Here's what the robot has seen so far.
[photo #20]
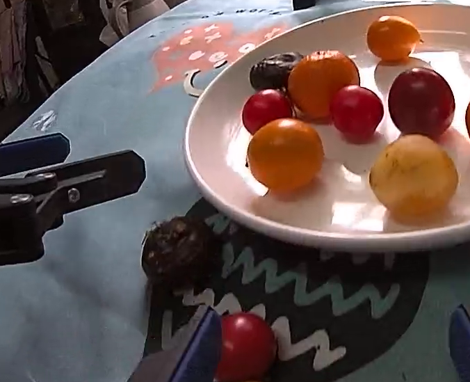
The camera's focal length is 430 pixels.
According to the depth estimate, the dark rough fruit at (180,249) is 21.3 cm from the camera.
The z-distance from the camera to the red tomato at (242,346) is 15.5 cm.
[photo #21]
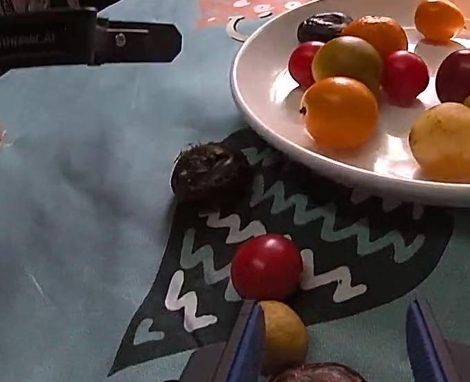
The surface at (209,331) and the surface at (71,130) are 21.9 cm apart.
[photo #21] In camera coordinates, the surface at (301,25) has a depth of 30.0 cm.
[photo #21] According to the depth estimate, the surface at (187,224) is 22.2 cm from the camera.
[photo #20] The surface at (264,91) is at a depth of 26.6 cm.
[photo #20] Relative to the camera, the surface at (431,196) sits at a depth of 16.4 cm.
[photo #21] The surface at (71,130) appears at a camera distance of 32.3 cm.
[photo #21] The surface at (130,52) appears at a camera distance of 17.6 cm.
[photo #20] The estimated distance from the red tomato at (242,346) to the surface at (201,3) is 57.2 cm.
